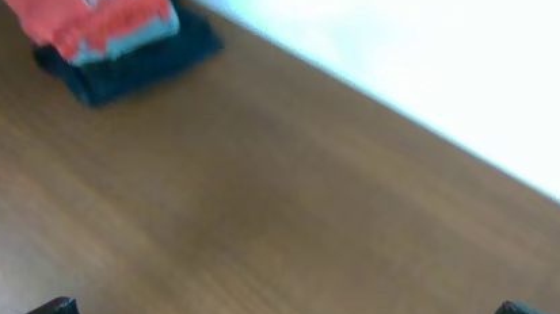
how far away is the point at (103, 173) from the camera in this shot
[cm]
66.5 cm
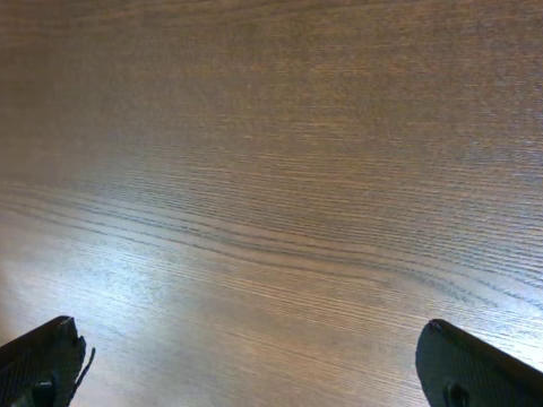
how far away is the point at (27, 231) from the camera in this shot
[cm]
37.5 cm
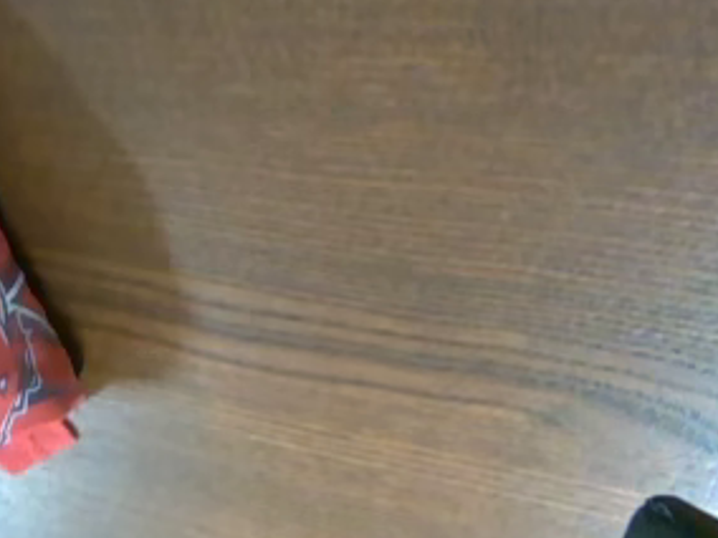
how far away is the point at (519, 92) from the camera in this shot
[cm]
23.1 cm
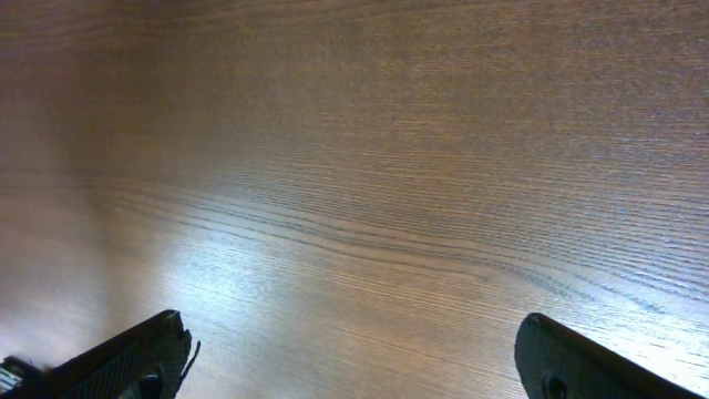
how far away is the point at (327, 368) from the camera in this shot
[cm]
32.7 cm
